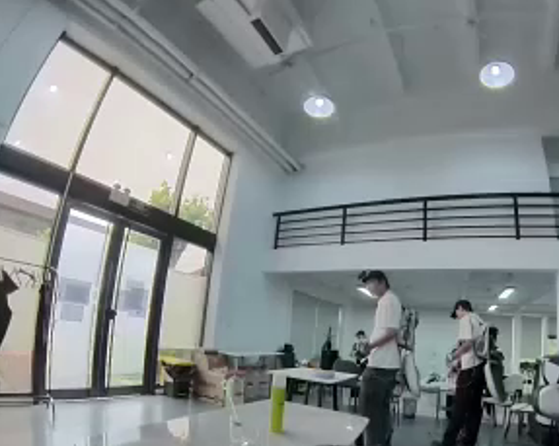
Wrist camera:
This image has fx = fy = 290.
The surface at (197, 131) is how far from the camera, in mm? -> 5344 mm
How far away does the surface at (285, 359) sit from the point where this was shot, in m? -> 5.614 m
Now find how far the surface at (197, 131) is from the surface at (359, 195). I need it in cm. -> 312.7 cm
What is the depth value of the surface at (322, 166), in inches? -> 247.9 in
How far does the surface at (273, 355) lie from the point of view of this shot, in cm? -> 506.7 cm
